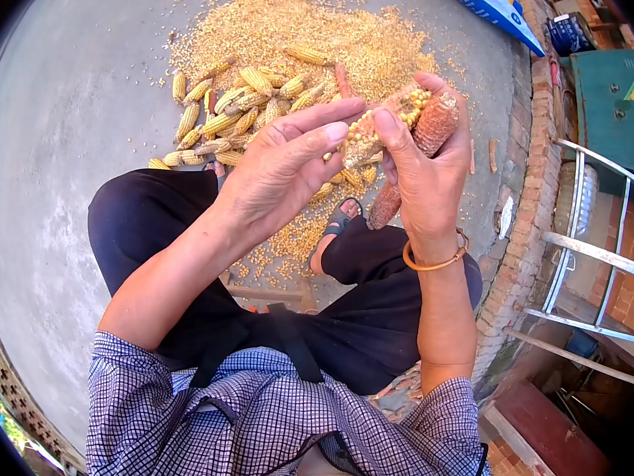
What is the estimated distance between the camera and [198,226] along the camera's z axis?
190 mm

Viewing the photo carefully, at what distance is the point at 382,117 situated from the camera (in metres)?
0.149

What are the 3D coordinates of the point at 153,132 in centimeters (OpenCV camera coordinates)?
(-49.5, -31.6, 56.4)

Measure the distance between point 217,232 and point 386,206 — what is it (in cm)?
16.4

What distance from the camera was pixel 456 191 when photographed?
0.562 ft

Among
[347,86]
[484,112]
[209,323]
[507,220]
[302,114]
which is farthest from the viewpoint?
[507,220]

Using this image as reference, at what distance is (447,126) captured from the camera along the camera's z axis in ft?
0.478

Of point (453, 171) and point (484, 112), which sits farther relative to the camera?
point (484, 112)

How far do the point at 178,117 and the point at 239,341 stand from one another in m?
0.625

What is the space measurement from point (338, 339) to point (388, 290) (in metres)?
0.115

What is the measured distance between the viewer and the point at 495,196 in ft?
2.690

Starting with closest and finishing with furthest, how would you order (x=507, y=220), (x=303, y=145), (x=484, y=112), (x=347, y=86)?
(x=303, y=145), (x=347, y=86), (x=484, y=112), (x=507, y=220)

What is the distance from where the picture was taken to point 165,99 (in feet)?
1.773

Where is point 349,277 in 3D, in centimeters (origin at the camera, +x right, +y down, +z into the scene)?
(7.2, 8.8, 53.1)

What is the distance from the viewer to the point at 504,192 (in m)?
0.828

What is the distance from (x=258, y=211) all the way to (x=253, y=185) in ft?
0.072

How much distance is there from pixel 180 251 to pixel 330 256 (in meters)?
0.454

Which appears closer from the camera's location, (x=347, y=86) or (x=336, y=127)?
(x=336, y=127)

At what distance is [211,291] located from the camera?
1.140ft

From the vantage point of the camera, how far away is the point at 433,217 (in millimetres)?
170

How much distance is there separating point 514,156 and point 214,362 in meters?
1.269

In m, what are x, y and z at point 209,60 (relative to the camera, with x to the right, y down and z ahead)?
(-0.318, -0.517, 0.524)

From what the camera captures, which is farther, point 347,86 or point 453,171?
point 347,86
